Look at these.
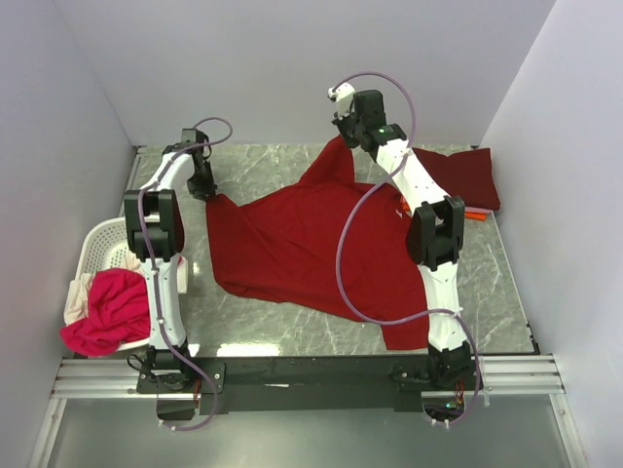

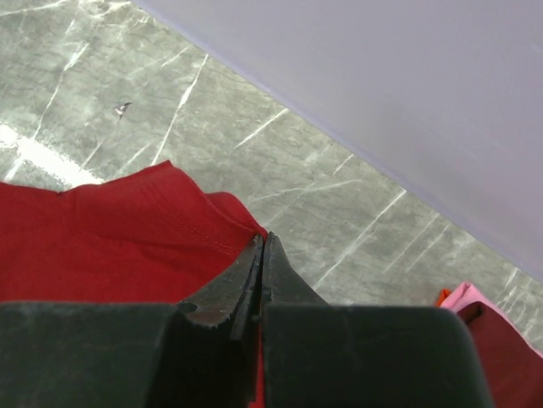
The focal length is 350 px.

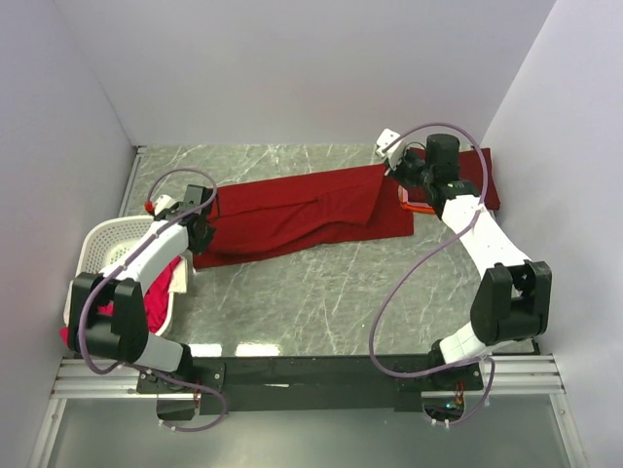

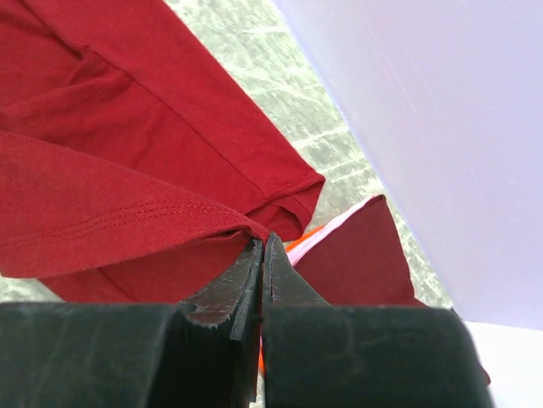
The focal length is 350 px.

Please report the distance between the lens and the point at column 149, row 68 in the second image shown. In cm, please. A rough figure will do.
approx. 32 cm
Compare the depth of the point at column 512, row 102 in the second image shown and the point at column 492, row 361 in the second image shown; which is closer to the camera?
the point at column 512, row 102 in the second image shown
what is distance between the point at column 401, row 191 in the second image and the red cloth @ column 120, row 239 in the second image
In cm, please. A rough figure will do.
approx. 27 cm
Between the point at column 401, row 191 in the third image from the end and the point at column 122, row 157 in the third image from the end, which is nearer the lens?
the point at column 122, row 157 in the third image from the end
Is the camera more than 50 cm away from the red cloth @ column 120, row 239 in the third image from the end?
no
